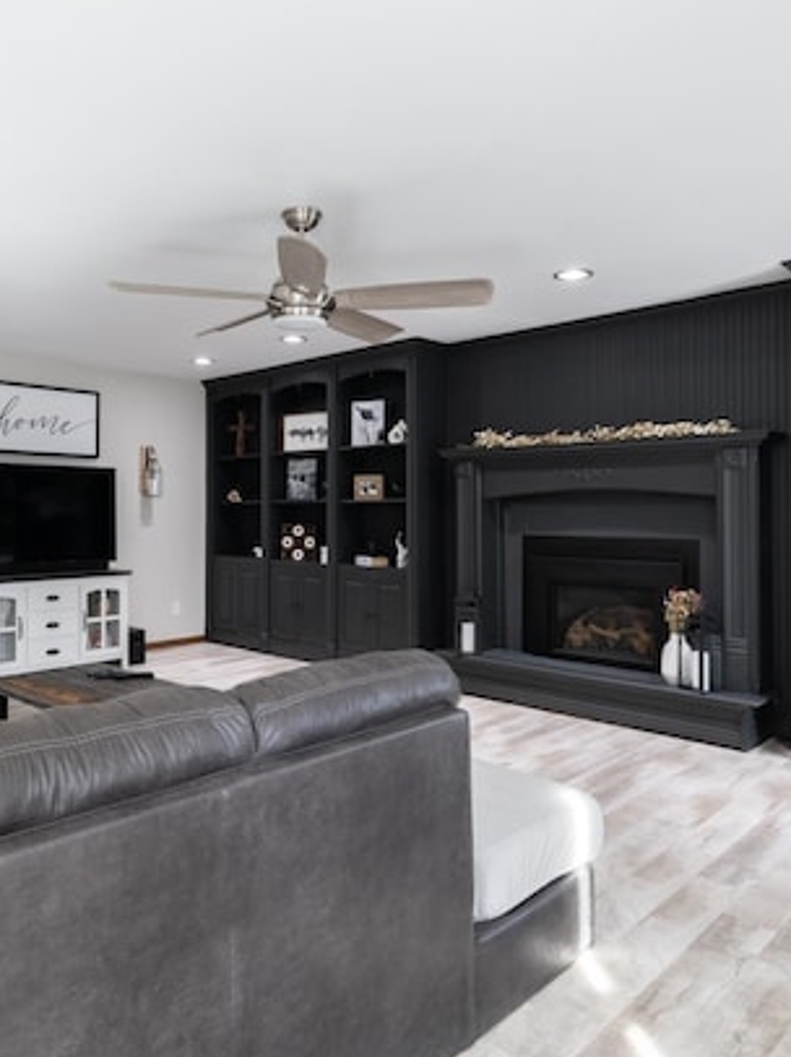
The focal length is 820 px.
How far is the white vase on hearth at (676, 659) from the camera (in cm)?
453.9
